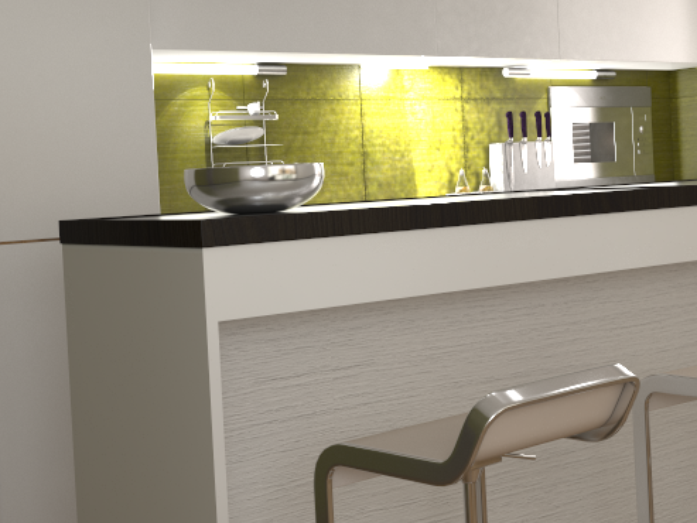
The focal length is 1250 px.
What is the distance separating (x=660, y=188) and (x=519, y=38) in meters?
1.86

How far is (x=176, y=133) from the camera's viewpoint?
4371 millimetres

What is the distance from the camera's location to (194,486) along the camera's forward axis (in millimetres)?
2475

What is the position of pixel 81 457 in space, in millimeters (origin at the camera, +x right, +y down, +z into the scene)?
(-605, 443, 2905)

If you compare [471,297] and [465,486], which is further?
[471,297]

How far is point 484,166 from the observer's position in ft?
17.1

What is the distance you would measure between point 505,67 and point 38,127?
90.4 inches

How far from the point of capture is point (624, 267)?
3063mm

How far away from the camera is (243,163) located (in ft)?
14.8

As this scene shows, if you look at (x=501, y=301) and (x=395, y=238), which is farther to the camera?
(x=501, y=301)

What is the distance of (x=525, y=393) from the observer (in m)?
1.97

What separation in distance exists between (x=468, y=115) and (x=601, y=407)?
10.2 ft

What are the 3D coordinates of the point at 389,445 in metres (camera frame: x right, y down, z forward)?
(0.07, 0.31, 2.14)

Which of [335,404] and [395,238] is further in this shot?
[335,404]

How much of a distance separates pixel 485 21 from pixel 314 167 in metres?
2.20

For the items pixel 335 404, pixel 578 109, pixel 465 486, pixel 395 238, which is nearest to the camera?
pixel 465 486

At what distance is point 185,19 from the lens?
4.00 meters

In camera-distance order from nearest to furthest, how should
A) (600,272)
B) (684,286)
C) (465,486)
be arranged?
(465,486) < (600,272) < (684,286)

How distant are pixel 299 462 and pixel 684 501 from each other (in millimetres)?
1325

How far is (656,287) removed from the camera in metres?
3.44

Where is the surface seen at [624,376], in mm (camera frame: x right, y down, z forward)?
(468, 195, 2120)

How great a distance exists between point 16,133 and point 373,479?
1473 mm

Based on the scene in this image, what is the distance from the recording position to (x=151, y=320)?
2569mm
